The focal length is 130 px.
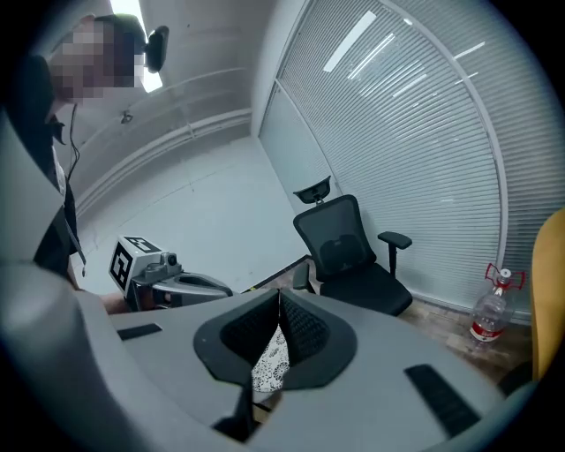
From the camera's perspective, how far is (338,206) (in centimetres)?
99.5

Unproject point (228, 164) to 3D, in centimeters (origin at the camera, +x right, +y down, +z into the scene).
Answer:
(-95.2, -104.8, 211.5)

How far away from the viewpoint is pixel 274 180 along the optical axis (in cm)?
231.9

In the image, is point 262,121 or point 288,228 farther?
point 288,228

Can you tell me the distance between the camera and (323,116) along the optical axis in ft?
2.877

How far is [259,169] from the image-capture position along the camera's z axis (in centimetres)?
225.6

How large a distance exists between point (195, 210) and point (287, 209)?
1.575 m

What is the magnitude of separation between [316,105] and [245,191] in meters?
1.659

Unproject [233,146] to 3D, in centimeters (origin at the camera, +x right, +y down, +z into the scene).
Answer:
(-89.2, -140.7, 213.4)

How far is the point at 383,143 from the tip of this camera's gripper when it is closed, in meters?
0.974

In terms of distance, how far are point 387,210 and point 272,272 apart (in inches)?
79.42

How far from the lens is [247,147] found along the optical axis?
2201mm

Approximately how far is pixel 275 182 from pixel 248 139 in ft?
3.258

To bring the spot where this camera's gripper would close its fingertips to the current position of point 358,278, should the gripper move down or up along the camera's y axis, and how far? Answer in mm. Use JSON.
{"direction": "down", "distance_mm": 320}

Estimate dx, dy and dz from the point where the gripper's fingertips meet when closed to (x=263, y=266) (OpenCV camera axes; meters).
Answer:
(-0.335, 0.676, 2.171)

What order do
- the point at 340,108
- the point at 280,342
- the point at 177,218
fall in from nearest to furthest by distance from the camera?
the point at 280,342 < the point at 340,108 < the point at 177,218

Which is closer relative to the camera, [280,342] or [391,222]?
[280,342]

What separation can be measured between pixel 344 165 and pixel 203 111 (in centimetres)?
236.2

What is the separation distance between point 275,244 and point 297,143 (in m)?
1.628

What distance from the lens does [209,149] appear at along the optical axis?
2017mm

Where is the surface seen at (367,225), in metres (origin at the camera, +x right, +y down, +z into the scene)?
(0.730, 0.006, 1.039)

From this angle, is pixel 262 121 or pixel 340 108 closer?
pixel 340 108

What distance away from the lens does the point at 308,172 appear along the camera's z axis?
56.02 inches

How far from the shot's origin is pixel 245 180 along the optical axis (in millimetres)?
2193

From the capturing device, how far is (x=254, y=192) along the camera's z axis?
223.0 cm

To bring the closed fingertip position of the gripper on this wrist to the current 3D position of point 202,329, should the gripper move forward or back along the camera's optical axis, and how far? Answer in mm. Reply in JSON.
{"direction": "back", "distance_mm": 59}

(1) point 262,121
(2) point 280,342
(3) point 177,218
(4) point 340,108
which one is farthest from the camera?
(3) point 177,218
